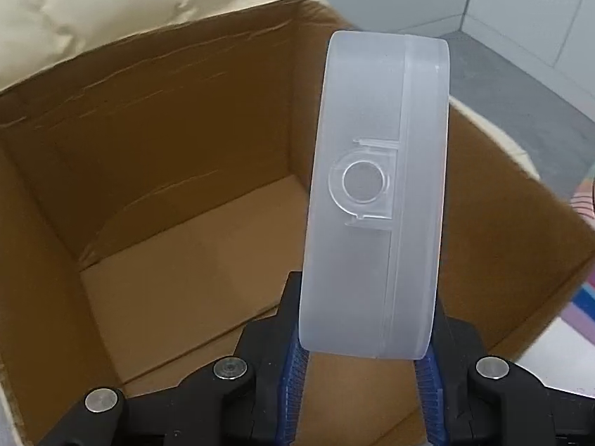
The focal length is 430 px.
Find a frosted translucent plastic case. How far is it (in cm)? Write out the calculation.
Location: (376, 201)
Opposite edges: (362, 356), (391, 35)
Size in the image = √((391 - 362)² + (356 - 35)²) = 322 px
True size ≈ 7.2 cm
Distance from the camera = focal length · true size / size in the image = 430 · 7.2 / 322 = 9.6 cm
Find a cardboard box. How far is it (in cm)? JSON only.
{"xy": [141, 182], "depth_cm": 37.0}
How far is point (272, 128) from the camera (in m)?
0.429
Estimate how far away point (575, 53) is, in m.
1.304
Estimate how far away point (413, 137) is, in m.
0.091
